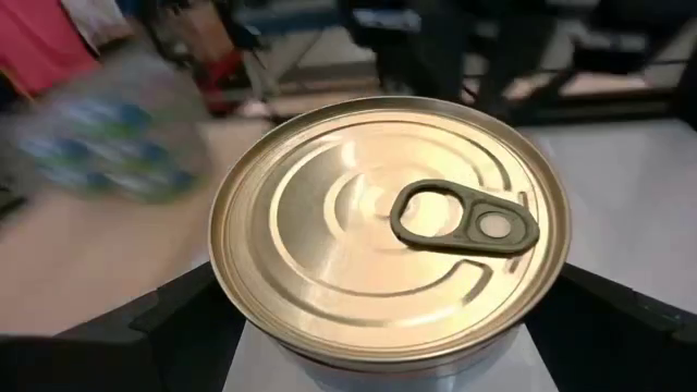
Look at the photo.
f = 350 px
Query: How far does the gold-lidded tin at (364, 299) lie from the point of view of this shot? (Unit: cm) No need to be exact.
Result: That's 7 centimeters.
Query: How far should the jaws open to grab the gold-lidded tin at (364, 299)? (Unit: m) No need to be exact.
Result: Looks like 0.08 meters.
